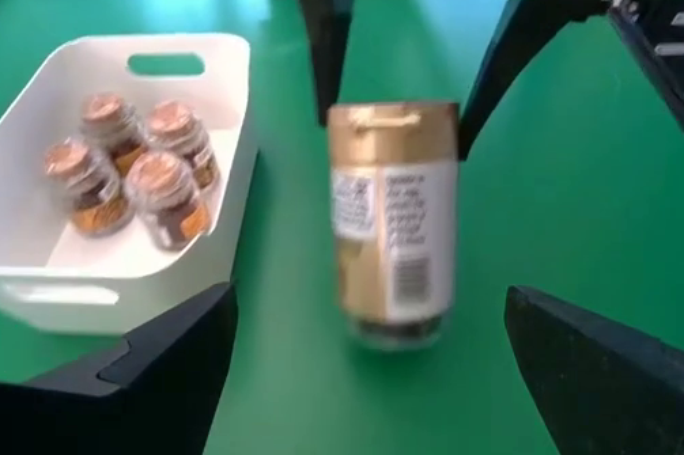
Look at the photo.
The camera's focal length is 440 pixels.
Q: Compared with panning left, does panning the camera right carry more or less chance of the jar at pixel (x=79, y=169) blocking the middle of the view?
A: less
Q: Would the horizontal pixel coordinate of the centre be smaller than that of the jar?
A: no
